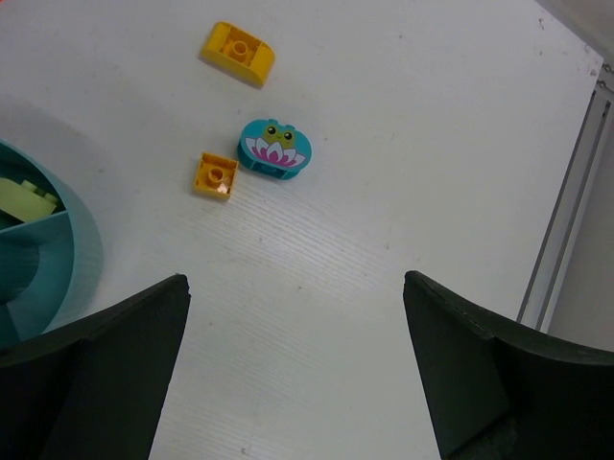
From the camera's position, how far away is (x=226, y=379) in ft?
1.068

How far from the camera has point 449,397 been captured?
10.1 centimetres

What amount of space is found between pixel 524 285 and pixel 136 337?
0.440m

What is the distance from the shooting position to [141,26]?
13.20 inches

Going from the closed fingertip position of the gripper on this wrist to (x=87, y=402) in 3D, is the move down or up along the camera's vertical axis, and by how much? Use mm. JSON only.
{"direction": "down", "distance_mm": 18}

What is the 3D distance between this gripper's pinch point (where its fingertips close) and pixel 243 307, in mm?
200

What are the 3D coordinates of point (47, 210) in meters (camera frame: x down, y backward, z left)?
(-0.015, -0.249, 0.173)

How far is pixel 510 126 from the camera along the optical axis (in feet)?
1.470

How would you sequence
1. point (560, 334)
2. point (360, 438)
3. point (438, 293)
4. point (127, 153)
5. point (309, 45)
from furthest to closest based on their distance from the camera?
point (560, 334)
point (309, 45)
point (360, 438)
point (127, 153)
point (438, 293)

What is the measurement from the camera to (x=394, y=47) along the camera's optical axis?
16.19 inches

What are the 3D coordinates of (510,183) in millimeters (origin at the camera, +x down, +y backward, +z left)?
(-57, -439, -235)

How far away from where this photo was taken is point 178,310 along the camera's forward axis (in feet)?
0.447

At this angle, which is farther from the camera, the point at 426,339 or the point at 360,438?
the point at 360,438

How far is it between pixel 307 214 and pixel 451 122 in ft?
0.664

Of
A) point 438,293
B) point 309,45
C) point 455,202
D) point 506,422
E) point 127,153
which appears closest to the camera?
point 506,422

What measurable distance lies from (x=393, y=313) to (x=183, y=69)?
1.002ft

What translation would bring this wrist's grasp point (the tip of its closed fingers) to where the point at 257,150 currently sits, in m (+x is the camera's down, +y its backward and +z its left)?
(-0.089, -0.173, 0.039)

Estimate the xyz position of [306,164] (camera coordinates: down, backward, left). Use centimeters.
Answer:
(-6.0, -33.4, 0.2)

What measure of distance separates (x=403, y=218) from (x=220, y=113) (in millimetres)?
208

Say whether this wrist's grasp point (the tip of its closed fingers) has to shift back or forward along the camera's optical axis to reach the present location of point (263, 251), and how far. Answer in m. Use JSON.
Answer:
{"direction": "forward", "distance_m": 0.197}

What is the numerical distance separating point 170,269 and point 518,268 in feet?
1.225

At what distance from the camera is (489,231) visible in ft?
1.387

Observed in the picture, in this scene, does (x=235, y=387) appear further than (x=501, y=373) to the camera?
Yes

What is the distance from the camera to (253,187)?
1.148ft

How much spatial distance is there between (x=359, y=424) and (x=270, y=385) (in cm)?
9.6

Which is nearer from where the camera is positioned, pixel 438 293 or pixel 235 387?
pixel 438 293

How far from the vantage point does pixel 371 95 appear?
39.6cm
